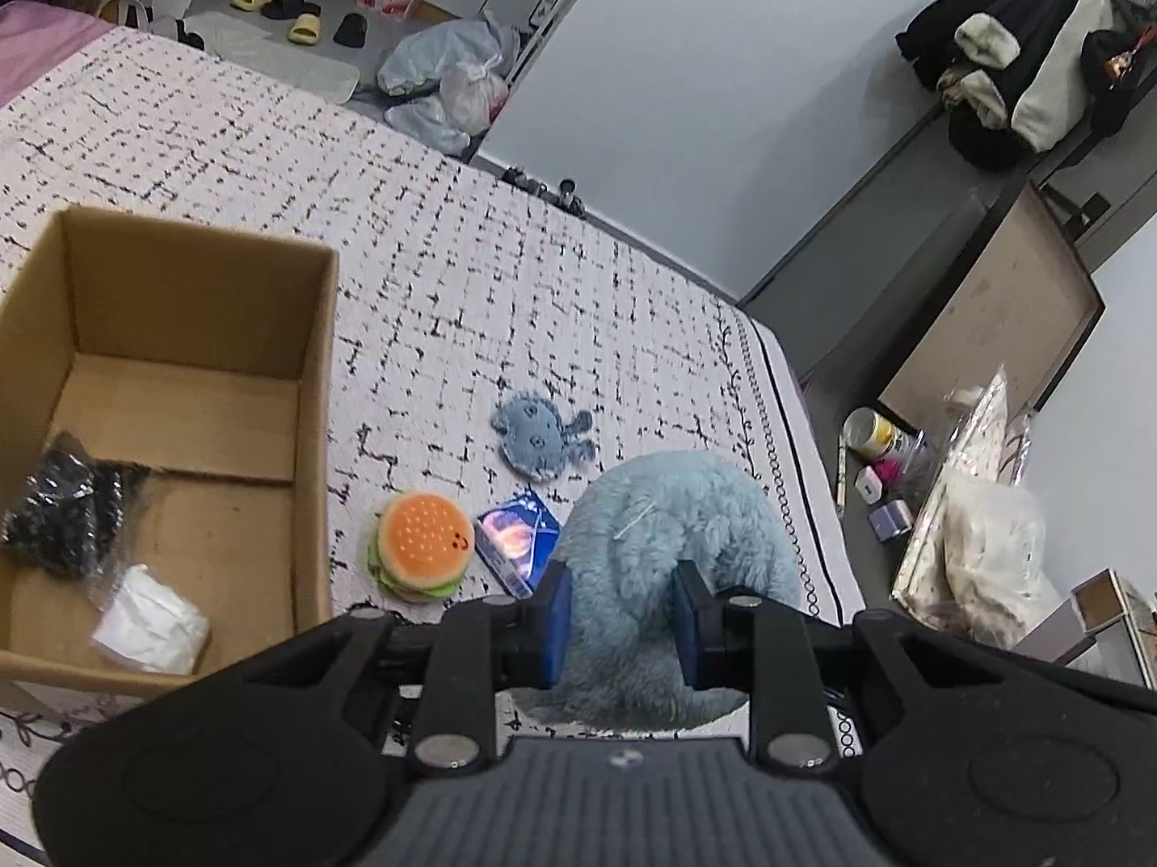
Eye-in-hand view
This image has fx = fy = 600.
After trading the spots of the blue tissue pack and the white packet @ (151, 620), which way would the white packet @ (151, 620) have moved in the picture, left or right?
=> right
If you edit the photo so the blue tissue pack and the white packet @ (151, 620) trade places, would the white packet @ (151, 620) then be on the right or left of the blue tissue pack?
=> right
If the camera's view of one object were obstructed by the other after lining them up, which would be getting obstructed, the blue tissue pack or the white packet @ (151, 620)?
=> the blue tissue pack
